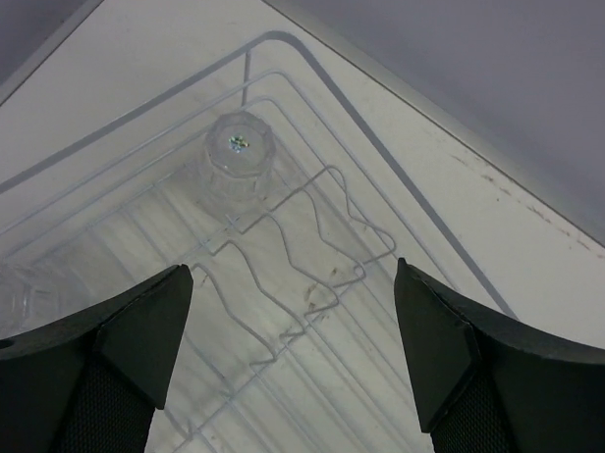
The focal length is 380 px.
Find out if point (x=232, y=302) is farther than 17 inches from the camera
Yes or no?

no

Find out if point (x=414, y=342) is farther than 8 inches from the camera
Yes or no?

no

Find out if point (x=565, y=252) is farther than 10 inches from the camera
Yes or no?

yes

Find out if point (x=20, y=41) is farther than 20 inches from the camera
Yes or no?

no

